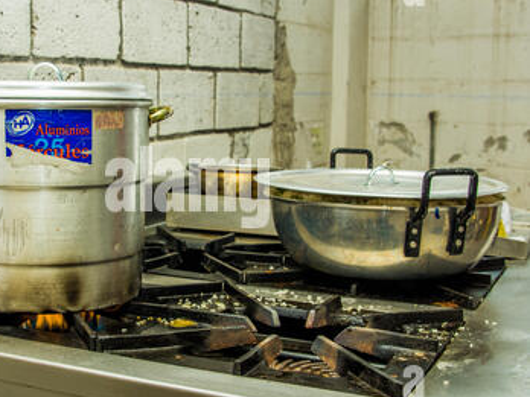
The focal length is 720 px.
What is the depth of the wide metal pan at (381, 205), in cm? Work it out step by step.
Endpoints: (257, 180), (498, 224)
Physical size ≈ 36.1 cm
Size in the image = √((498 − 257)² + (224 − 180)²) = 245 px
Depth = focal length × physical size / size in the image = 720 × 36.1 / 245 = 106.1 cm
